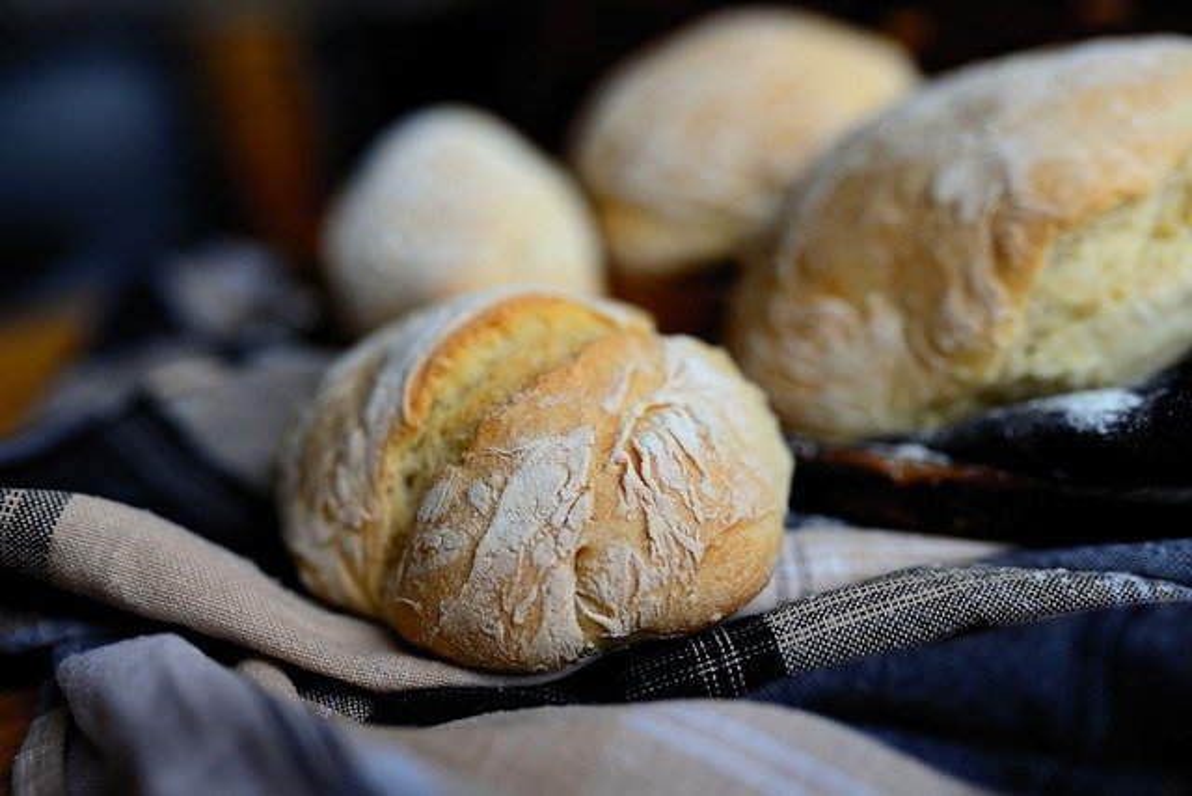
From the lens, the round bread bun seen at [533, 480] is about 29.5cm away.
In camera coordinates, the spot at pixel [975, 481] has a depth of 32.6cm.
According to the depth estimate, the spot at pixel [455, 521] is 30.0cm from the camera.
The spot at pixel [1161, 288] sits 32.7cm from the camera.
